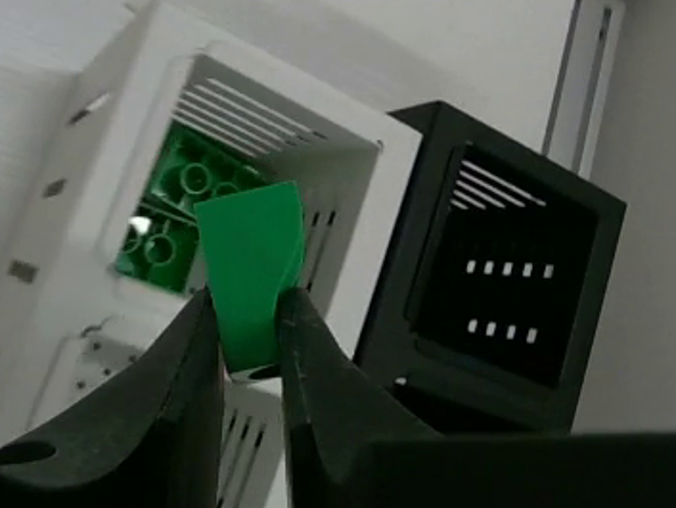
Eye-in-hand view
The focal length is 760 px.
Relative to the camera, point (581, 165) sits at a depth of 52.9 cm.
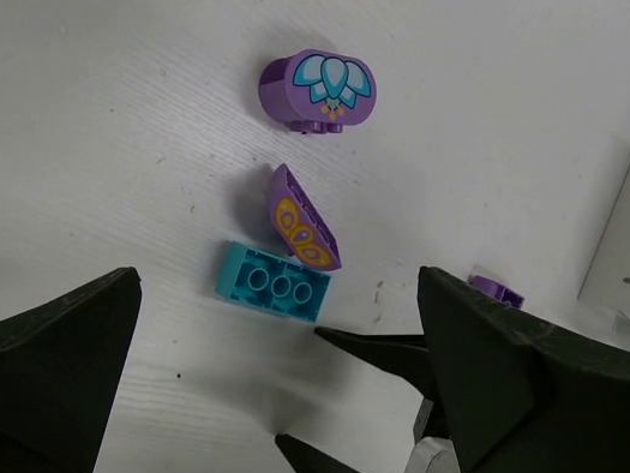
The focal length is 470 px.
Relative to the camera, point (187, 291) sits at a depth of 26.4 cm.
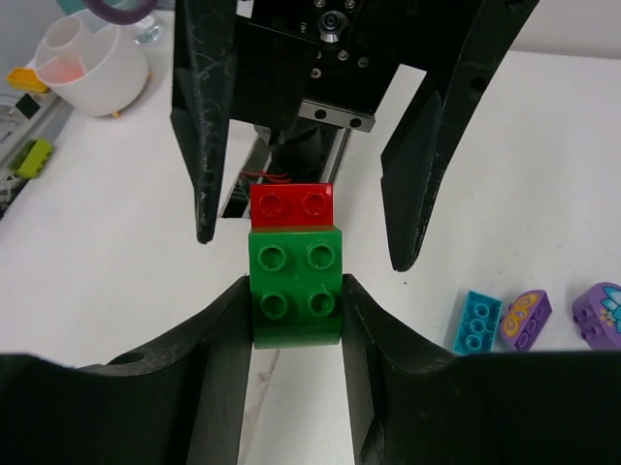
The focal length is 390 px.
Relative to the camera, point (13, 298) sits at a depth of 44.5 cm.
